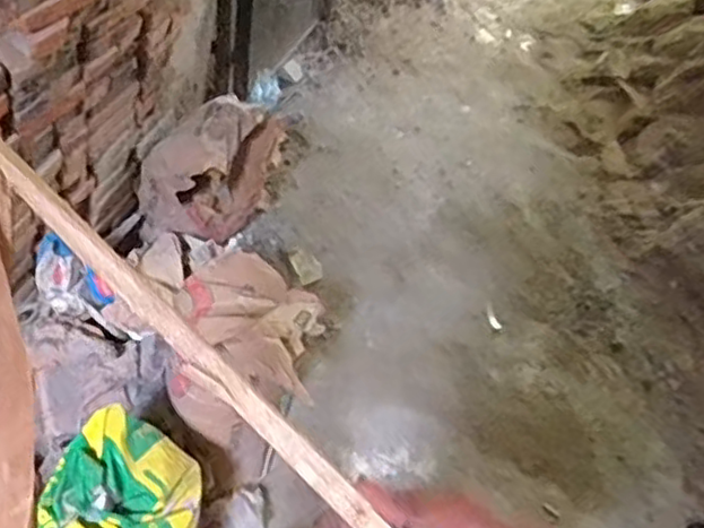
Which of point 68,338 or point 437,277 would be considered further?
point 437,277

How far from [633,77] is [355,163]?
3.459 feet

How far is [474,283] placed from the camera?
2.033 metres

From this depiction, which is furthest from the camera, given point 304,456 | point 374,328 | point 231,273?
point 374,328

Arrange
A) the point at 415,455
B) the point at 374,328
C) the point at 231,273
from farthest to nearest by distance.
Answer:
the point at 374,328 > the point at 415,455 > the point at 231,273

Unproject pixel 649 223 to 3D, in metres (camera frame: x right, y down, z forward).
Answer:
(0.809, -0.129, 2.232)

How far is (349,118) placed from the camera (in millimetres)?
2367

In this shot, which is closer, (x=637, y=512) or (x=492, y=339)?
(x=637, y=512)

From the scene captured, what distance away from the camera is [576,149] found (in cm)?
249.3

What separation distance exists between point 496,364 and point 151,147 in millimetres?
993

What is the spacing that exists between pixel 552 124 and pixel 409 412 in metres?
1.275

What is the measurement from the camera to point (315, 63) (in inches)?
97.51

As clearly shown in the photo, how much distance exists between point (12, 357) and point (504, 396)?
1.499m

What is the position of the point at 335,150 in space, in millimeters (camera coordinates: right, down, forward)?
(-57, -353, 2239)

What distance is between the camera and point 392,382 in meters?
1.764

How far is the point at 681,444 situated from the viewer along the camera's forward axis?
1858 millimetres

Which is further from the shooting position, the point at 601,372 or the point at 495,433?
the point at 601,372

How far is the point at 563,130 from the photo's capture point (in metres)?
2.550

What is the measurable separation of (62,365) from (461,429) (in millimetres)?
892

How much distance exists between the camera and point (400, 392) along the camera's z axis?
1752 mm

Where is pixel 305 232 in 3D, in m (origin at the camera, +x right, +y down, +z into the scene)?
(-0.132, -0.089, 1.984)

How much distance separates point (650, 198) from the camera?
7.584 ft

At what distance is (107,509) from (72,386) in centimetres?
36.9
